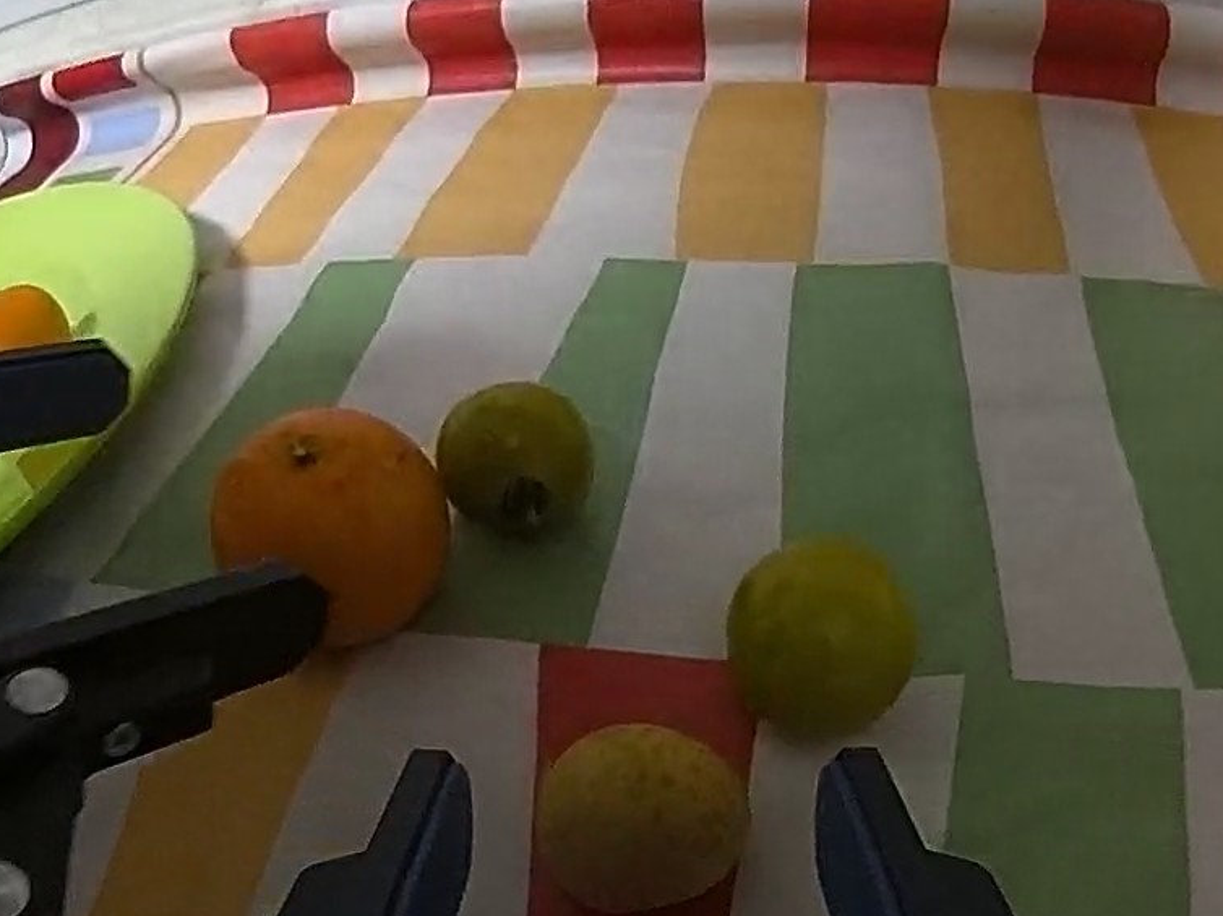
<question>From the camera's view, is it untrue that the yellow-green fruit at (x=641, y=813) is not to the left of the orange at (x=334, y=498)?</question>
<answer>No</answer>
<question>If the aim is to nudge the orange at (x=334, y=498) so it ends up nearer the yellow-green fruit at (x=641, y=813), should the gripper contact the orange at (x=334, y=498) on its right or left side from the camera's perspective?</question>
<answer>Left</answer>
